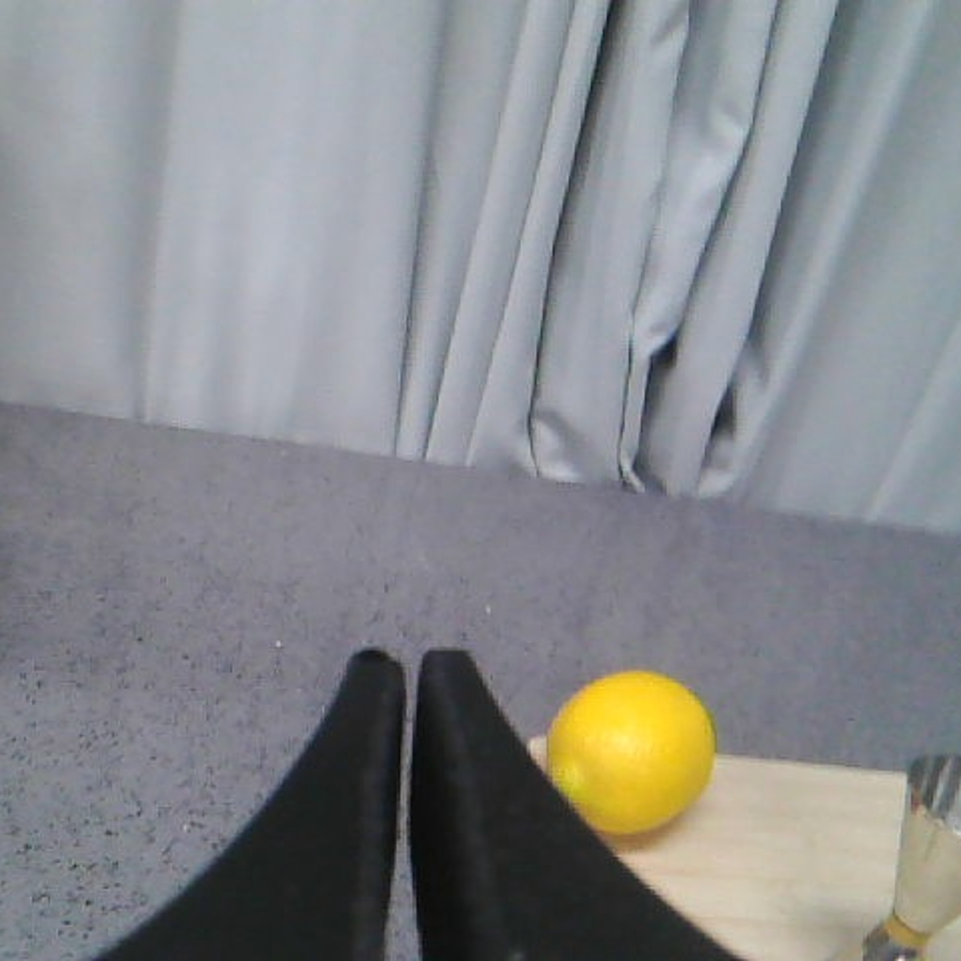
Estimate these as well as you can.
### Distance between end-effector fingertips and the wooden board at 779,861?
40.9 centimeters

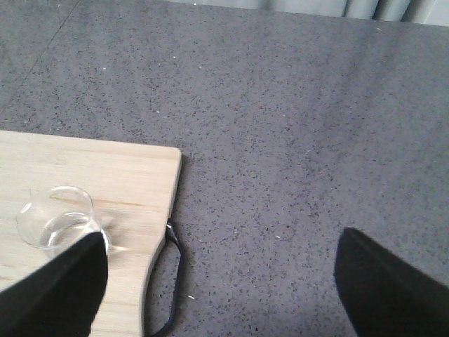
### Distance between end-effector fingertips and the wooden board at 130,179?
23.4 centimeters

